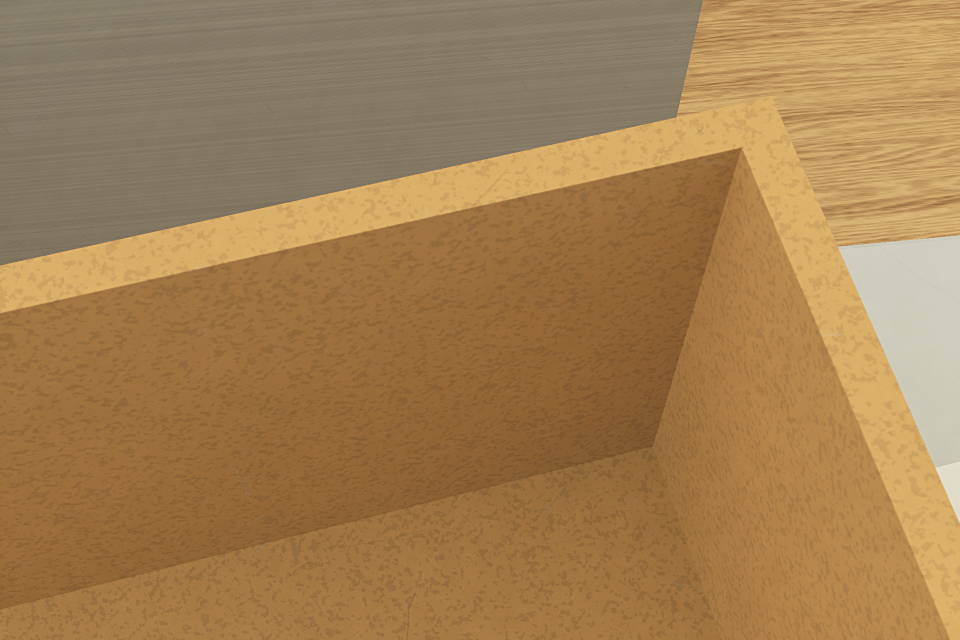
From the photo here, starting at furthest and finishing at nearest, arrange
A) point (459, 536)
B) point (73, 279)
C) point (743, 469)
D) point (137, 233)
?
1. point (137, 233)
2. point (459, 536)
3. point (743, 469)
4. point (73, 279)

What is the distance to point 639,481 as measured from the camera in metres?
0.356

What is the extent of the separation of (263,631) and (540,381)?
0.081 meters

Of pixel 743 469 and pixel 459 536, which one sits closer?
pixel 743 469

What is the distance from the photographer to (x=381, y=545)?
0.347m

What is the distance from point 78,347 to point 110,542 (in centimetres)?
8.1

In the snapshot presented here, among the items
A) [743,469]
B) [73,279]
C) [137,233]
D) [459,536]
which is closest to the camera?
[73,279]

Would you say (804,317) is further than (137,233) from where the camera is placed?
No

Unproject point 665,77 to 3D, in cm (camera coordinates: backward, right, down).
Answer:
(-89.4, 10.2, -13.3)

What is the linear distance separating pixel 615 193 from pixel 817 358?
0.135ft

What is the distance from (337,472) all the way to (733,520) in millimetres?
78

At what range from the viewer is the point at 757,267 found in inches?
10.32

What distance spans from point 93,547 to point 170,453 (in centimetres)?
4.0

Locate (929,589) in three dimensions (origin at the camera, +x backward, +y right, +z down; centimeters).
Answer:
(-22.3, 6.2, 3.7)

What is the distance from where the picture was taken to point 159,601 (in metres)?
0.340

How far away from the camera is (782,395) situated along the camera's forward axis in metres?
0.265

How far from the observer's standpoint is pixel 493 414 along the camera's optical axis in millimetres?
320

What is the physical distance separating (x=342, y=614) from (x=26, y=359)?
111 mm

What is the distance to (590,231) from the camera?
0.267 m

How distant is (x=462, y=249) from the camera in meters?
0.260

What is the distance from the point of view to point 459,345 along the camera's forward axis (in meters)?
0.290

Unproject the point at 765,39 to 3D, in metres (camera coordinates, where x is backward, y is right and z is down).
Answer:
(-1.606, 0.282, -0.277)

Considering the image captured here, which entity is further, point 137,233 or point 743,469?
point 137,233
